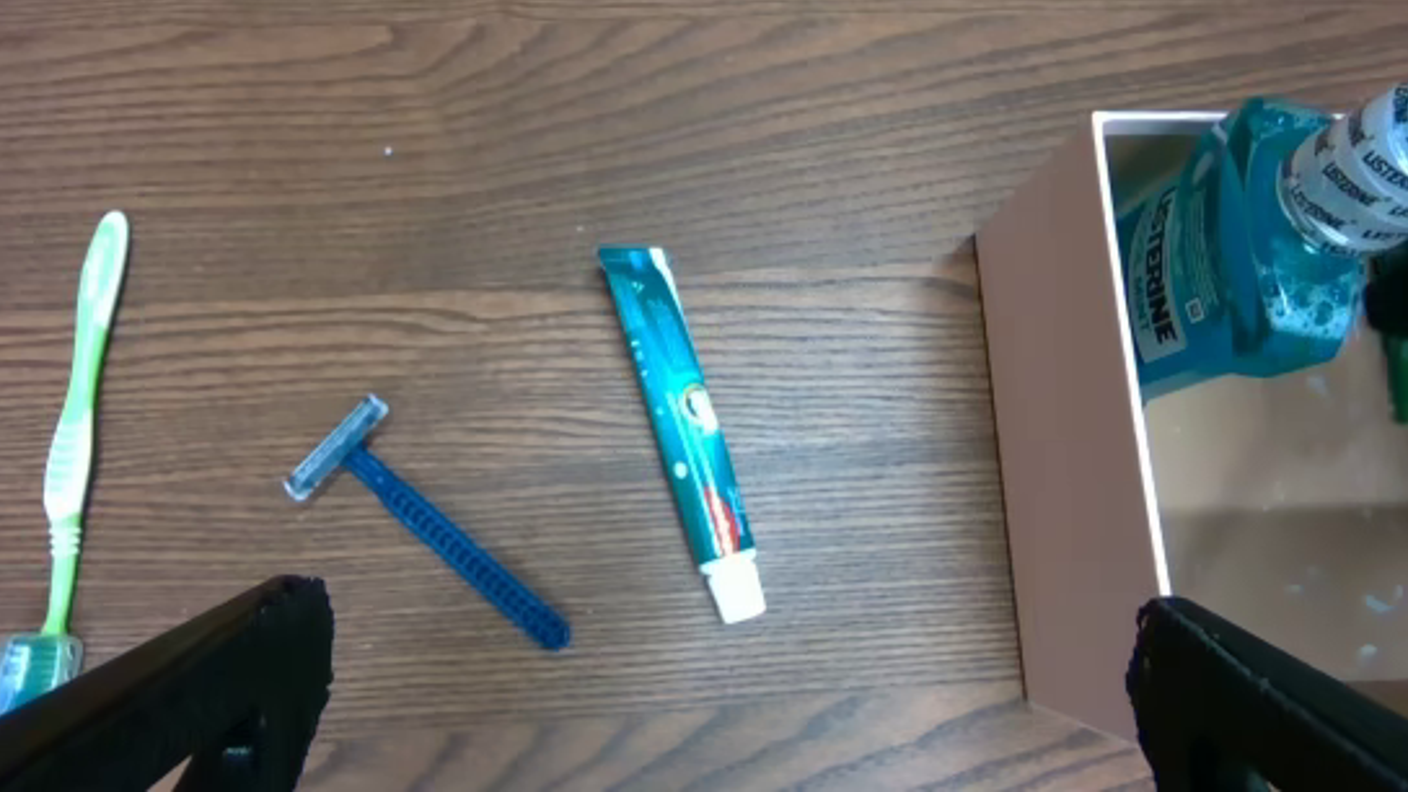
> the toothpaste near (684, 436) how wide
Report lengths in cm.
Approx. 2.3 centimeters.
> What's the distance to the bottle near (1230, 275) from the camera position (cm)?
Approx. 22.3 centimeters.
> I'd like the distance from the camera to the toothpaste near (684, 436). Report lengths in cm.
Approx. 30.3 centimeters.
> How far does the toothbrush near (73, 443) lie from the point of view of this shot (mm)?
Approx. 301 millimeters.
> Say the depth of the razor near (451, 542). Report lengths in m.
Approx. 0.299 meters.
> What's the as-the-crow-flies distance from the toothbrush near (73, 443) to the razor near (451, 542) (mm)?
Approx. 143 millimeters.
